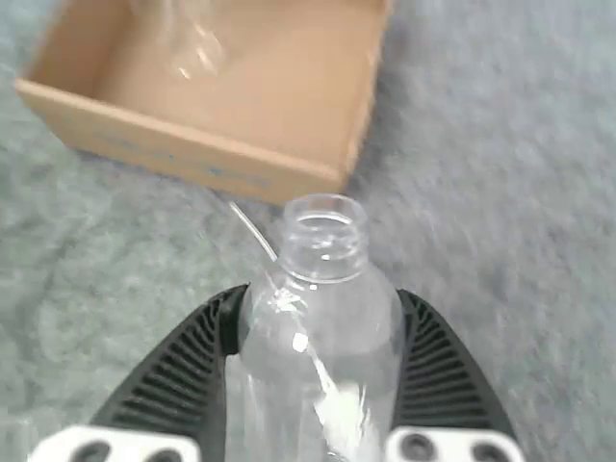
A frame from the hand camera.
[request] I need to know: is the spot at pixel (8, 435) nearer the camera than the spot at pixel (367, 156) is?
A: No B: Yes
[reply] B
[request] Looking at this photo, would you say the spot at pixel (585, 152) is nearer to the camera than the spot at pixel (101, 265)?
A: No B: Yes
[reply] A
[request] Tell me which of the spot at pixel (23, 387) and the spot at pixel (376, 126) sits nearer to the lens.
A: the spot at pixel (23, 387) B: the spot at pixel (376, 126)
[reply] A
